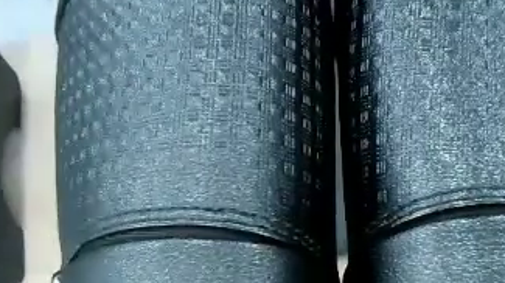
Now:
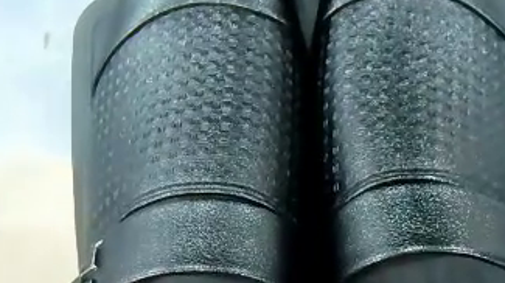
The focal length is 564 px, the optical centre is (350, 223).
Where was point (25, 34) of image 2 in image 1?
out of view
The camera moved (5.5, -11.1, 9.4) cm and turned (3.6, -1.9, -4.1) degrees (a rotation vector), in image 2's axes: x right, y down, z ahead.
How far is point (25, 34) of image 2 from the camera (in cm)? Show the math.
Same point in image 1: out of view, so can't triangulate
Depth ≈ 115.7 cm
